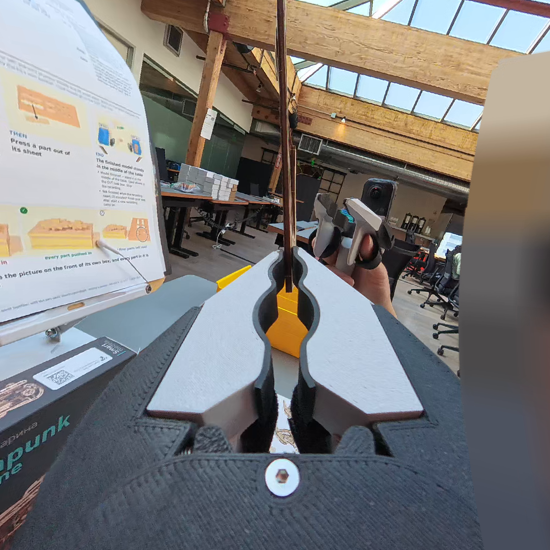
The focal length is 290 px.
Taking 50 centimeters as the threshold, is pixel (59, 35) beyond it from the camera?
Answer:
no
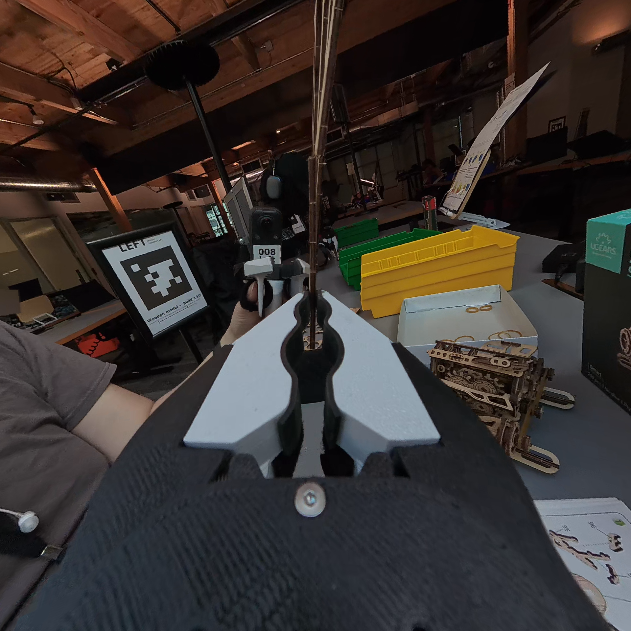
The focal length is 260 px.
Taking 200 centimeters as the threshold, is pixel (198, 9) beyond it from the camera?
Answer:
yes
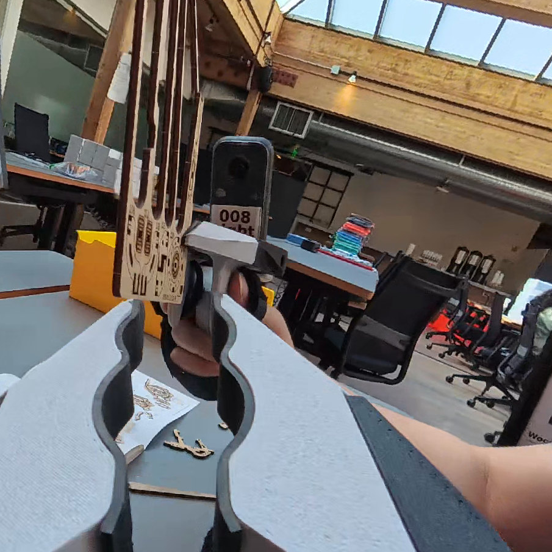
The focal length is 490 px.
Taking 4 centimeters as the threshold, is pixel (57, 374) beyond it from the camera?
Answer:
yes
